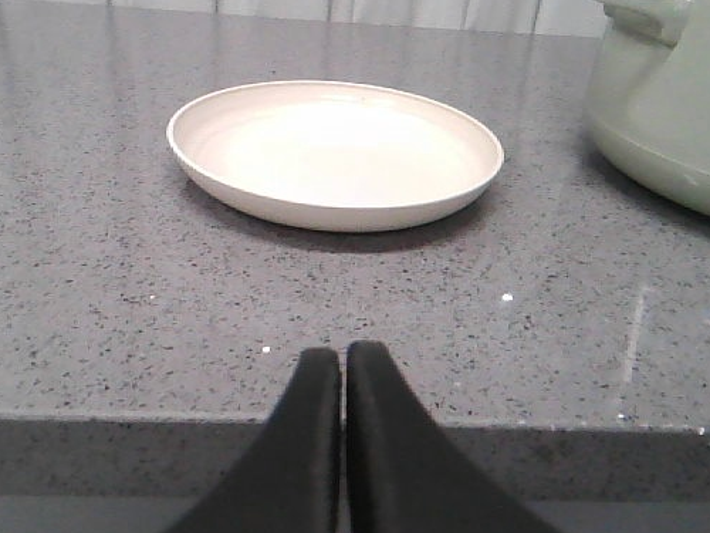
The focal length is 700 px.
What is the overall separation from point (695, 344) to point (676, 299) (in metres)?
0.035

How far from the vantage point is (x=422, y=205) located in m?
0.342

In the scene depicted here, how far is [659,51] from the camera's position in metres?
0.382

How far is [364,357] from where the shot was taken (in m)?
0.112

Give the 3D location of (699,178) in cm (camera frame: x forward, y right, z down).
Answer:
(37.8, 18.2, -4.7)

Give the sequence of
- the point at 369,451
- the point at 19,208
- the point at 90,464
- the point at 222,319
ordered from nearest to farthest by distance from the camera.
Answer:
the point at 369,451 < the point at 90,464 < the point at 222,319 < the point at 19,208

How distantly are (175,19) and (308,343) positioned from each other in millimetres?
576

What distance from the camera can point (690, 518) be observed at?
0.290 metres

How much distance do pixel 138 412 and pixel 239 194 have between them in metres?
0.128

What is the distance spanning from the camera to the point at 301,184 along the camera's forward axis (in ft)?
1.318

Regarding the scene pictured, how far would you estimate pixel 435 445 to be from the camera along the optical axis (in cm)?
8.7

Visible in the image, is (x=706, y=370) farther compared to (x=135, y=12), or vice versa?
(x=135, y=12)

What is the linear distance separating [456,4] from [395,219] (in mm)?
551

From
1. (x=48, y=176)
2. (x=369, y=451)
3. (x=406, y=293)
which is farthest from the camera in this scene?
(x=48, y=176)

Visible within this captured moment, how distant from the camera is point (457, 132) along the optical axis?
17.81 inches

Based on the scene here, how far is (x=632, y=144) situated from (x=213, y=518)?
391 mm

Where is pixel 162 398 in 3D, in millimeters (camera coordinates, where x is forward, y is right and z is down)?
(254, -69, 47)

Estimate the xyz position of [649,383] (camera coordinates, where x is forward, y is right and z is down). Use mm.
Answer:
(286, 116, 45)

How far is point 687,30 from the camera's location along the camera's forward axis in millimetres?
364

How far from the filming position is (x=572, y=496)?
10.90 inches

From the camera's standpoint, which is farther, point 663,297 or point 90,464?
point 663,297

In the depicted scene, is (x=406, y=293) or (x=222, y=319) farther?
(x=406, y=293)

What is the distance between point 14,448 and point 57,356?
0.117 ft
